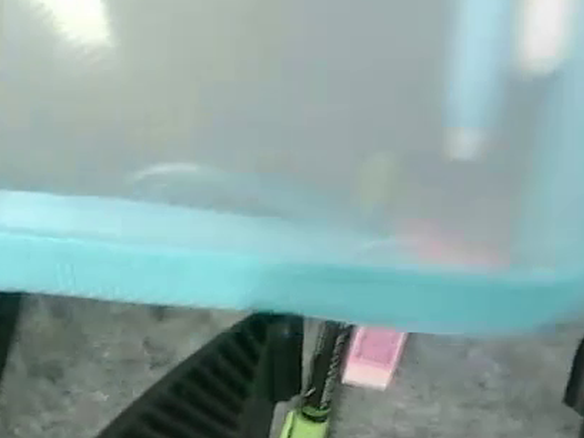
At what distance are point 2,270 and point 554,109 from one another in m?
0.131

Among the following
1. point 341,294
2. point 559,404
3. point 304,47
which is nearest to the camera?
point 341,294

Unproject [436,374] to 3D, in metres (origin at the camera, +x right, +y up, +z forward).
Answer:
(0.052, -0.057, 0.230)

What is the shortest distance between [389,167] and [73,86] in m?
0.082

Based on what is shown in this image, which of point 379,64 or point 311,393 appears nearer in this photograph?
point 379,64

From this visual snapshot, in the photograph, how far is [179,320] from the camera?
232mm

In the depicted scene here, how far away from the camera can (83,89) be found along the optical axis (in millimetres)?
167

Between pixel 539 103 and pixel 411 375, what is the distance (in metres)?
0.114

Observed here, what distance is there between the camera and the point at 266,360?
9.9 cm

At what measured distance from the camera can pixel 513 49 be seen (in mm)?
160

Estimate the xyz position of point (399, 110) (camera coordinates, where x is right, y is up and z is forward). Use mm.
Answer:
(28, 28, 165)

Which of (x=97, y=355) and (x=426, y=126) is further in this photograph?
(x=97, y=355)

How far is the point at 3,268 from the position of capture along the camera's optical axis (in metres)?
0.126

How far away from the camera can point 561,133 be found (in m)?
0.162

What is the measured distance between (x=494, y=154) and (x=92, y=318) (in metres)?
0.151

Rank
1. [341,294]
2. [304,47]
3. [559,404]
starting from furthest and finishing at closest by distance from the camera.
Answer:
[559,404] → [304,47] → [341,294]

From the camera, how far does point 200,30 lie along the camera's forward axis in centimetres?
16.2

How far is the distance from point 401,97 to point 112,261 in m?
0.082

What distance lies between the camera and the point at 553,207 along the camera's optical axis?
167 millimetres

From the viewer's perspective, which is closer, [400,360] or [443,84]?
[443,84]

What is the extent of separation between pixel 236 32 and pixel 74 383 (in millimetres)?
151

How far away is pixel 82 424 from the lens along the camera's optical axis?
0.253m

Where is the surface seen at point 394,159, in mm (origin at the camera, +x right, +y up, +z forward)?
(27, 16, 167)
